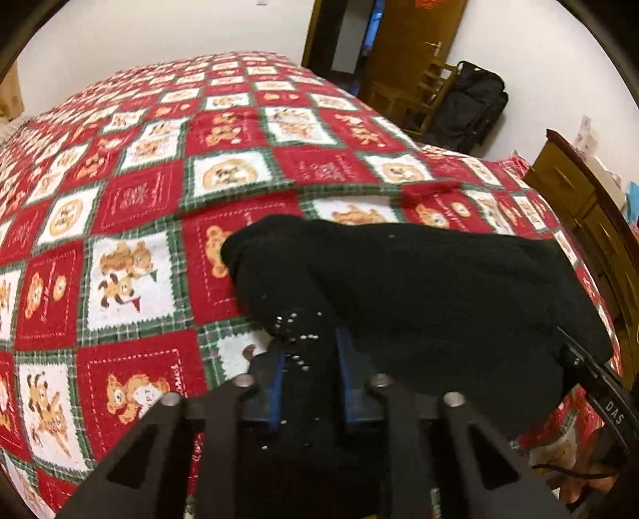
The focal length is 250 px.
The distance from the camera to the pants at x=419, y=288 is 0.133 meters.
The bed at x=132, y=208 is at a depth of 0.166 meters.
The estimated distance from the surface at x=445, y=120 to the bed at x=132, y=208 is 1.875 meters.
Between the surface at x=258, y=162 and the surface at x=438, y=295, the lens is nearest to the surface at x=438, y=295.
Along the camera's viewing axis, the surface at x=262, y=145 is 0.235 meters out.
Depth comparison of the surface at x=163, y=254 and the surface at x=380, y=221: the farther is the surface at x=380, y=221.
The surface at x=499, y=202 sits 0.263 meters from the camera.
